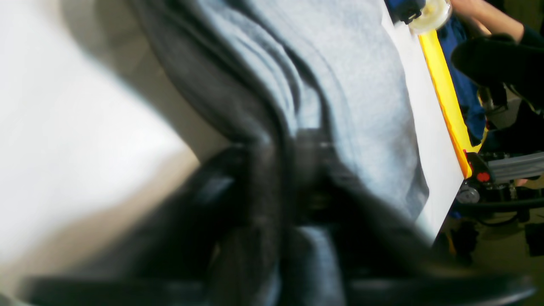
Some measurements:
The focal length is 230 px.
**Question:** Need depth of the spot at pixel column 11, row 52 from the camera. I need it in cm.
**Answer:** 7.3 centimetres

